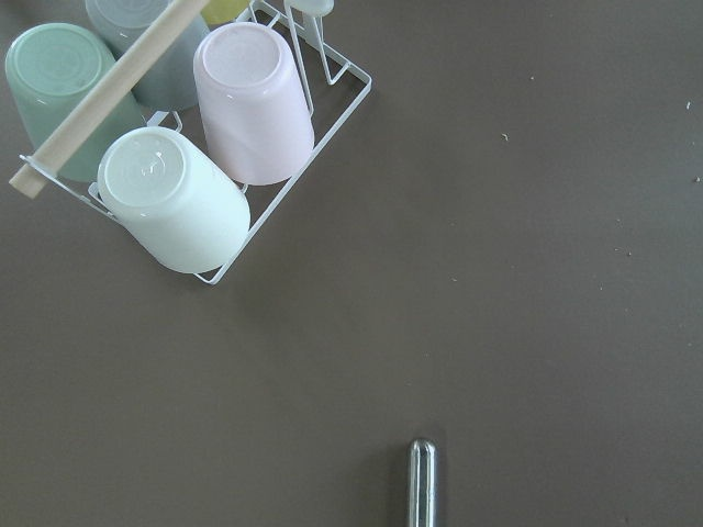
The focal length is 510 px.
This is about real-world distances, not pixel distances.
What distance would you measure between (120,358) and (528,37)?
0.459 meters

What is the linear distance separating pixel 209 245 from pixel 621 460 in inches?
14.47

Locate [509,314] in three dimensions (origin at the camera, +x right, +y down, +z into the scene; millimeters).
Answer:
(133, 41, 433)

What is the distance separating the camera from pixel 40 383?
41.3 cm

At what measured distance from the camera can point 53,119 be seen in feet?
0.942

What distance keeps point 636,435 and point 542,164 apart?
9.54 inches

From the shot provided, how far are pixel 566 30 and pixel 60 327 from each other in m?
0.520

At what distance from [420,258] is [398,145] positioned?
4.07 inches

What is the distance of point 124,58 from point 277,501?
1.086 ft

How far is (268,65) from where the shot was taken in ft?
0.947

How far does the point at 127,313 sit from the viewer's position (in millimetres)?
424

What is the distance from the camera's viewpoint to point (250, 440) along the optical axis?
0.411 metres

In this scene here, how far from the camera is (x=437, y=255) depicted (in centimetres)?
43.9

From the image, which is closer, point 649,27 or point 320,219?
point 320,219

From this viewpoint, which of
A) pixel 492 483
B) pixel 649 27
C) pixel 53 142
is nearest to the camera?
pixel 53 142

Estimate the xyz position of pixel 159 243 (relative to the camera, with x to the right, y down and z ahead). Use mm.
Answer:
(-114, -14, 303)

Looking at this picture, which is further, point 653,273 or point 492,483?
point 653,273

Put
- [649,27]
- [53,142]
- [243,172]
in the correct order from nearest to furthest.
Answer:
[53,142]
[243,172]
[649,27]

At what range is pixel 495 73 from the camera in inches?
18.38

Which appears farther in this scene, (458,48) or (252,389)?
(458,48)

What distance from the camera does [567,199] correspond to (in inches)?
17.74

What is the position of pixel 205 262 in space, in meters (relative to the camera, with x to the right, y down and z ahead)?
(-0.096, -0.002, 0.337)

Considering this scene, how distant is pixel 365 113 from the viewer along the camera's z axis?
45.7 cm
